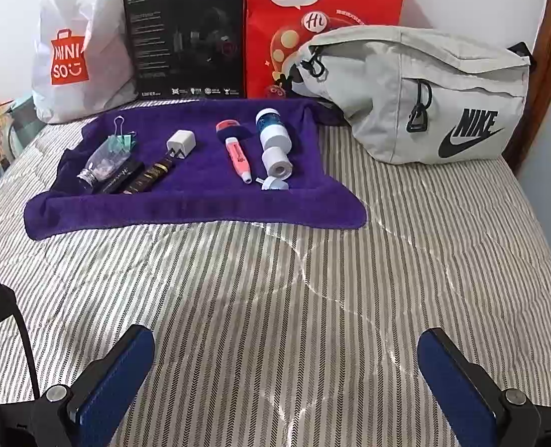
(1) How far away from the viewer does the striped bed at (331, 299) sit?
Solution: Roughly 262 mm from the viewpoint.
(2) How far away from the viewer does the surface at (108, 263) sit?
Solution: Roughly 285 mm from the viewpoint.
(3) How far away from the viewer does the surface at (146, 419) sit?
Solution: Roughly 186 mm from the viewpoint.
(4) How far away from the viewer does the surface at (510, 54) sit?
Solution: Roughly 325 mm from the viewpoint.
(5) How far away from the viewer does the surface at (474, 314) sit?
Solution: Roughly 247 mm from the viewpoint.
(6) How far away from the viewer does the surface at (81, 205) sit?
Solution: Roughly 297 mm from the viewpoint.
